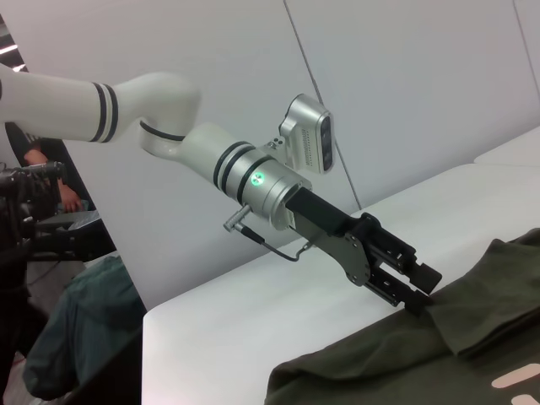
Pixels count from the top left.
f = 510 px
| range to point (129, 369) | 75 cm |
| further back: point (171, 288) or point (463, 267) | point (171, 288) |
| closest to lens, point (331, 291) or point (398, 72) | point (331, 291) |
| depth of point (153, 391) | 54 cm |
| point (507, 206) camera depth | 63 cm |
